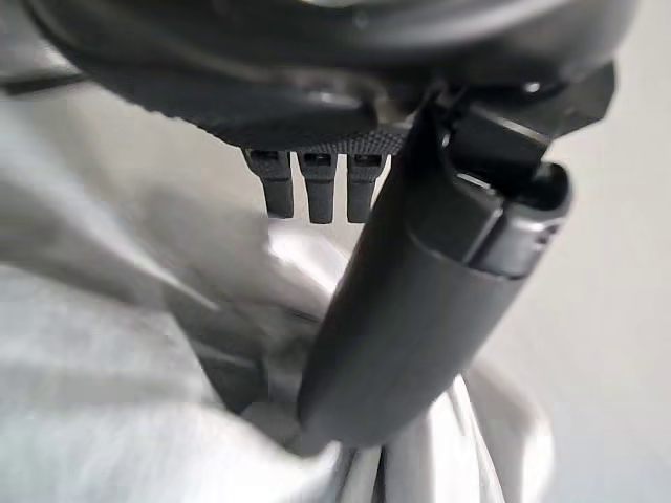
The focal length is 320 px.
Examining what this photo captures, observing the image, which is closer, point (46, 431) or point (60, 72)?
point (46, 431)

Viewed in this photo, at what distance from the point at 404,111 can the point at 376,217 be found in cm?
2.1

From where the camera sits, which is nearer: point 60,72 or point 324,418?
point 324,418

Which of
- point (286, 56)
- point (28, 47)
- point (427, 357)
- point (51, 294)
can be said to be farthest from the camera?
point (28, 47)

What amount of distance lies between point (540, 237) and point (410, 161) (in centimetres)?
2.6

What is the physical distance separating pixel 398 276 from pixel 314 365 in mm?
45

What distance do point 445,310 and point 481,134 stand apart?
1.30 inches

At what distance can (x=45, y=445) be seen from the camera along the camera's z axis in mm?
78

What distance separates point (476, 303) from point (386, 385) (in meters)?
0.033

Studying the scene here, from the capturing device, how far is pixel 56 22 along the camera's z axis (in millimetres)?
44

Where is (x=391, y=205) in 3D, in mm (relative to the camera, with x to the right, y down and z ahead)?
(8, -11, 63)

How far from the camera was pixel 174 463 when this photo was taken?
84 mm

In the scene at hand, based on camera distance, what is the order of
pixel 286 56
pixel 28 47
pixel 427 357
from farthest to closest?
1. pixel 28 47
2. pixel 427 357
3. pixel 286 56

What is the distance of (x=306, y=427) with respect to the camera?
0.337 feet

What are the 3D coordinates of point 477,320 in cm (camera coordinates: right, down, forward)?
(2.6, 1.2, 6.6)

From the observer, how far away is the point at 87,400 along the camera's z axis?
0.087 metres

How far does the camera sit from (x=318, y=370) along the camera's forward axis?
91mm

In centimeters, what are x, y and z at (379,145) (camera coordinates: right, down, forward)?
(0.7, -3.1, 8.4)

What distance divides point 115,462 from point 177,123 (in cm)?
22.2

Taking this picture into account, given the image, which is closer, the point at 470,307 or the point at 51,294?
the point at 470,307

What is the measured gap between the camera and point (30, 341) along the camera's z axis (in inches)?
3.62

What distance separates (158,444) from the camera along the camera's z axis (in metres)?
0.085

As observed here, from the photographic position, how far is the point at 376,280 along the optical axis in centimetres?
6.8
